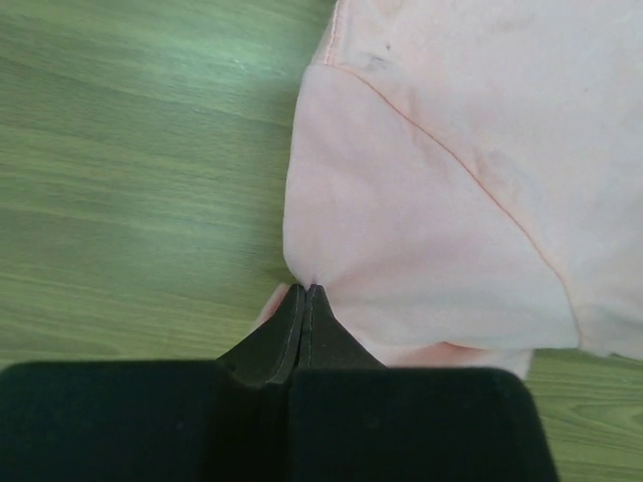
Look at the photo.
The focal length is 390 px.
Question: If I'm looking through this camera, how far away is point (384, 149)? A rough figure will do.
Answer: 200 mm.

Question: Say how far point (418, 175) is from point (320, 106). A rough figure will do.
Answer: 60 mm.

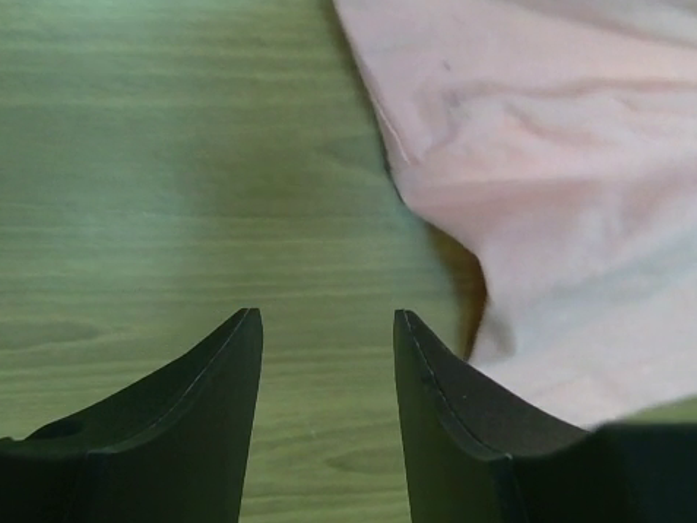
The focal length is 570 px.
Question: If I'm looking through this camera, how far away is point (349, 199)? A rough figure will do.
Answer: 205 mm.

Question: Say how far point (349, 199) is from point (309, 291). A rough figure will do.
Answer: 39 mm.

